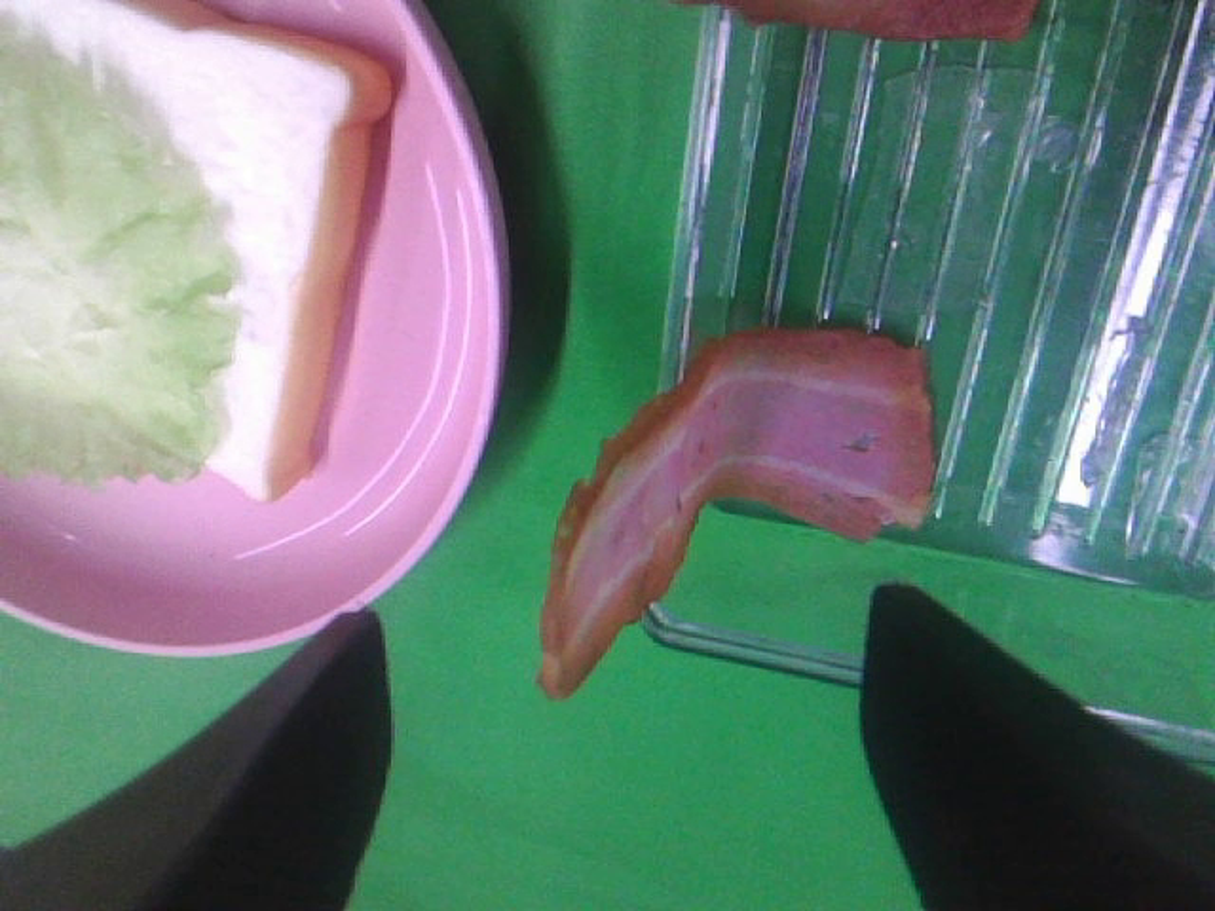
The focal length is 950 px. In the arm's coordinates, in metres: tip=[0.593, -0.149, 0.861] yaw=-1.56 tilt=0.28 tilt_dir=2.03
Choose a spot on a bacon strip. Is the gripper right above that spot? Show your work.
Bacon strip: pixel (807, 422)
Where the gripper would land: (677, 458)
Offset right in the picture ≈ 0.022 m
Offset up in the picture ≈ -0.016 m (as if seen from straight overhead; perspective puts the point's pixel above the landing spot)
Picture right, in the arm's axes = (cos(yaw), sin(yaw)) = (cos(-1.56), sin(-1.56)) = (0.011, -1.000)
Picture up, in the arm's axes = (-sin(yaw), cos(yaw)) = (1.000, 0.011)
Move = offset right · picture right + offset up · picture up = 0.022 · (0.011, -1.000) + (-0.016) · (1.000, 0.011) = (-0.016, -0.022) m
Goal = tip + move = (0.593, -0.149) + (-0.016, -0.022) = (0.577, -0.171) m
Distance to move = √((-0.016)² + (-0.022)²) = 0.027 m
Lined up (within 0.02 m)? 0.027 ≥ 0.02, so no
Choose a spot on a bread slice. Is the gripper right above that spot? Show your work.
Bread slice: pixel (272, 109)
Where the gripper would land: (677, 458)
Offset right in the picture ≈ -0.093 m
Offset up in the picture ≈ 0.048 m
Picture right, in the arm's axes = (cos(yaw), sin(yaw)) = (cos(-1.56), sin(-1.56)) = (0.011, -1.000)
Picture up, in the arm's axes = (-sin(yaw), cos(yaw)) = (1.000, 0.011)
Move = offset right · picture right + offset up · picture up = -0.093 · (0.011, -1.000) + 0.048 · (1.000, 0.011) = (0.047, 0.094) m
Goal = tip + move = (0.593, -0.149) + (0.047, 0.094) = (0.640, -0.055) m
Distance to move = √(0.047² + 0.094²) = 0.105 m
Lined up (within 0.02 m)? 0.105 ≥ 0.02, so no
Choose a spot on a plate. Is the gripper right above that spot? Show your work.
Plate: pixel (154, 568)
Where the gripper would land: (677, 458)
Offset right in the picture ≈ -0.146 m
Offset up in the picture ≈ -0.075 m
Picture right, in the arm's axes = (cos(yaw), sin(yaw)) = (cos(-1.56), sin(-1.56)) = (0.011, -1.000)
Picture up, in the arm's axes = (-sin(yaw), cos(yaw)) = (1.000, 0.011)
Move = offset right · picture right + offset up · picture up = -0.146 · (0.011, -1.000) + (-0.075) · (1.000, 0.011) = (-0.077, 0.145) m
Goal = tip + move = (0.593, -0.149) + (-0.077, 0.145) = (0.516, -0.004) m
Distance to move = √((-0.077)² + 0.145²) = 0.164 m
Lined up (within 0.02 m)? 0.164 ≥ 0.02, so no
